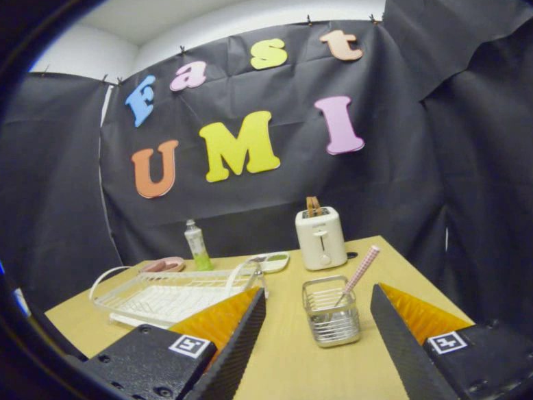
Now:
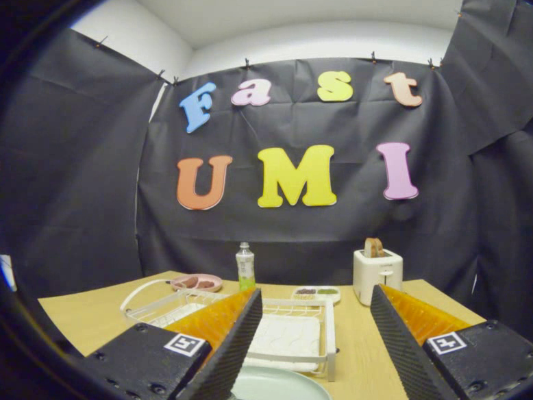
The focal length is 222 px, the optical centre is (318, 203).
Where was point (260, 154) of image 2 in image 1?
[201, 131]
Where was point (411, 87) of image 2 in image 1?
[349, 42]
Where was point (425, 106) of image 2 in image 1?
[366, 58]
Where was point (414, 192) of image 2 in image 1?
[359, 144]
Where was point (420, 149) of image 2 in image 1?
[364, 101]
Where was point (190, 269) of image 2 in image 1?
[161, 255]
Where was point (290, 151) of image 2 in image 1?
[228, 123]
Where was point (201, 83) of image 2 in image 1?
[142, 78]
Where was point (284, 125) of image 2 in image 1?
[221, 100]
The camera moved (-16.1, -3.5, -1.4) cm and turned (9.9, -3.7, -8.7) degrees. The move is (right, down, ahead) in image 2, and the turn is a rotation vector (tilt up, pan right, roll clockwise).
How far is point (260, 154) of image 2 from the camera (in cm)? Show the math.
In image 1: (201, 131)
Lens distortion: too large to triangulate
Depth ≈ 95.7 cm
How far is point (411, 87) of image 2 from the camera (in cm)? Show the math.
In image 1: (349, 42)
Lens distortion: too large to triangulate
Depth ≈ 99.9 cm
